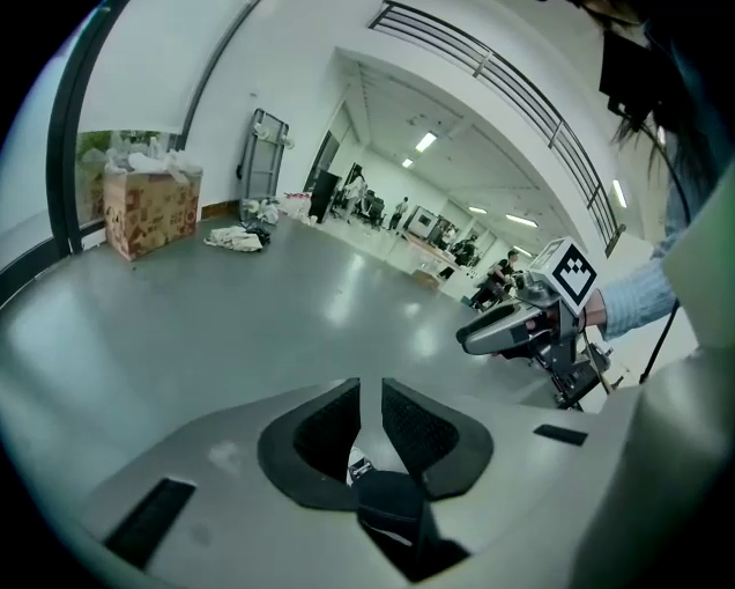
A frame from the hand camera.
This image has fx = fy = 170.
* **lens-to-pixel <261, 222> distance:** 69.3 inches
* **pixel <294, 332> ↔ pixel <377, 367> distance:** 18.9 inches
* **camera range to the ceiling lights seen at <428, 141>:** 114.4 inches
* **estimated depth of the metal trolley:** 55.8 inches
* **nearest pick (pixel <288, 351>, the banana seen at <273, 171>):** not found
